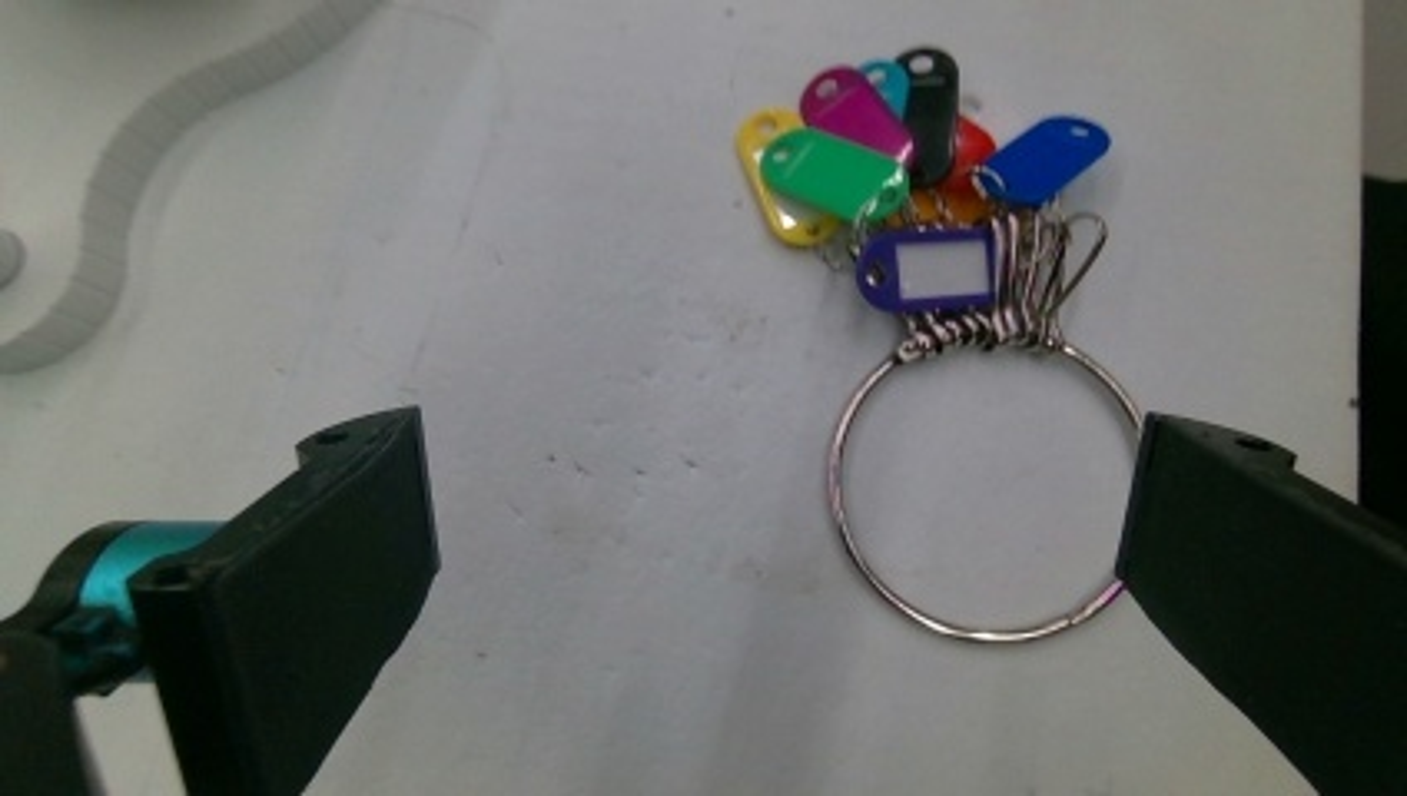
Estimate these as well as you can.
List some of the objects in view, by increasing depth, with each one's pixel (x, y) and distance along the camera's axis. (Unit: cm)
- colorful plastic key tag: [934, 270], 19.6 cm
- colorful plastic key tag: [841, 177], 20.3 cm
- colorful plastic key tag: [1050, 154], 20.3 cm
- colorful plastic key tag: [930, 121], 20.7 cm
- colorful plastic key tag: [927, 207], 20.8 cm
- colorful plastic key tag: [973, 144], 21.0 cm
- colorful plastic key tag: [798, 223], 21.1 cm
- colorful plastic key tag: [890, 81], 21.5 cm
- colorful plastic key tag: [841, 101], 21.6 cm
- white plastic object: [91, 101], 21.7 cm

